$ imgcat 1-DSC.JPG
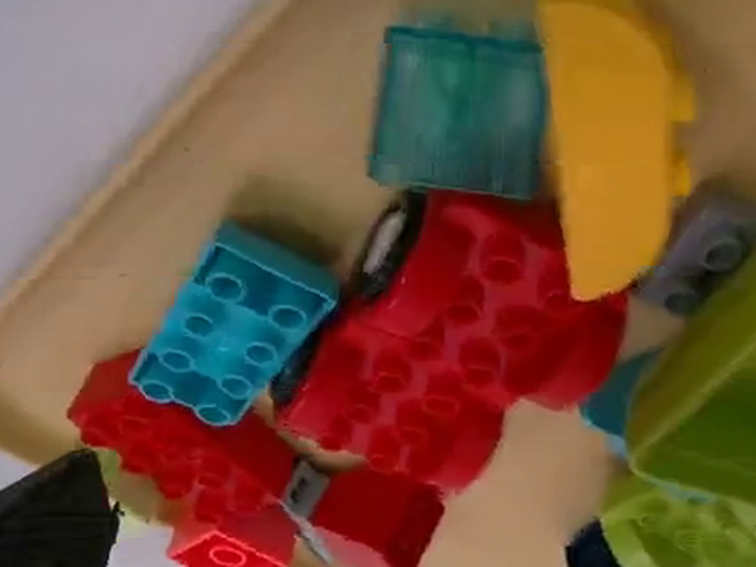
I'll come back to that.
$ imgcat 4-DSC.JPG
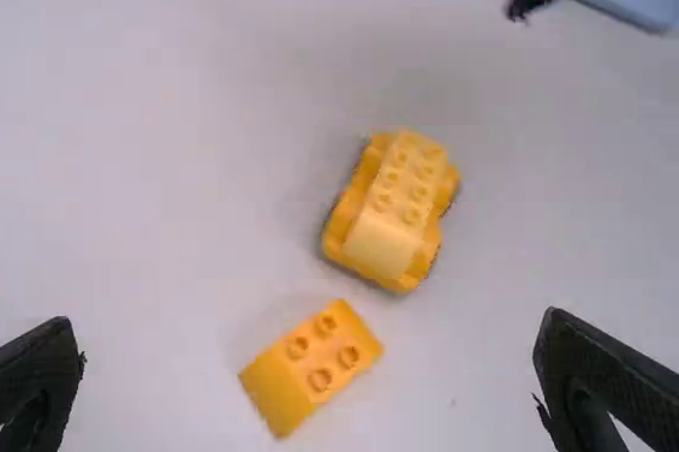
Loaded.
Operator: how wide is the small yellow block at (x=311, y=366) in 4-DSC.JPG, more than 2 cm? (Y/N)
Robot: Y
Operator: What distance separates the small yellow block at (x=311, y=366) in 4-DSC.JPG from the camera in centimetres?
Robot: 19.9
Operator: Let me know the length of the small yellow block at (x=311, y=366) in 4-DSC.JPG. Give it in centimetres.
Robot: 6.0
